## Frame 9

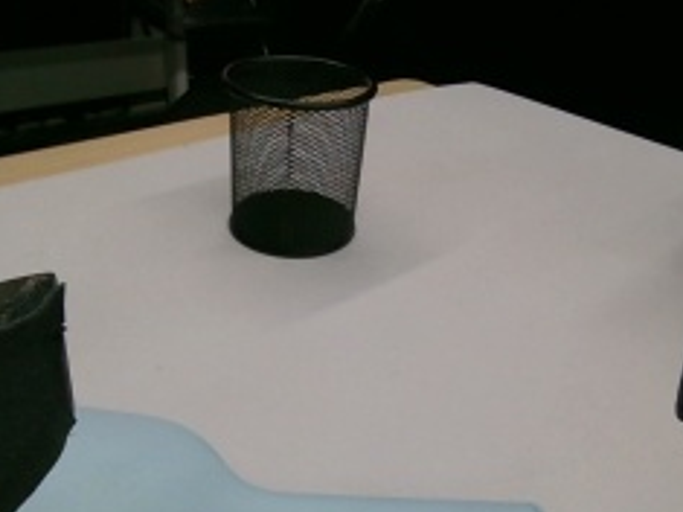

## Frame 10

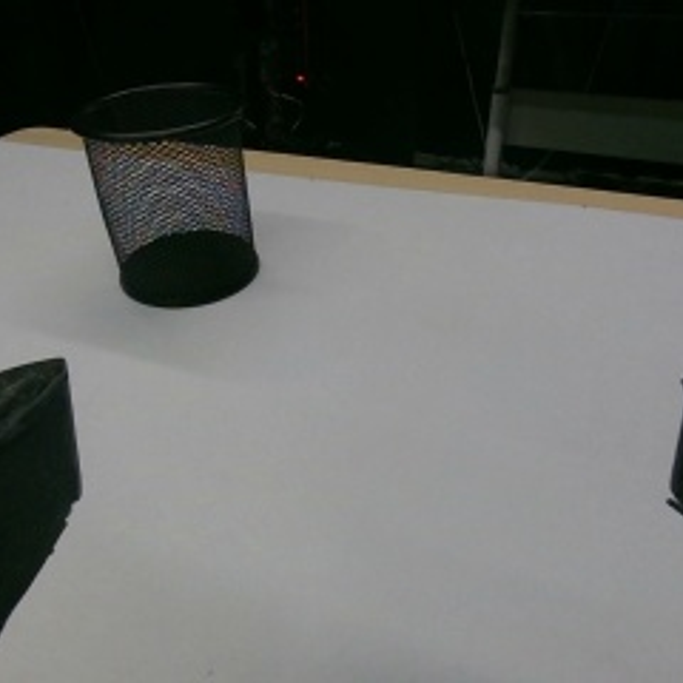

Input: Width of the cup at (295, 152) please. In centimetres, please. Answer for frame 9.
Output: 8
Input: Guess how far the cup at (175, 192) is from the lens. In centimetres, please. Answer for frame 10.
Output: 30
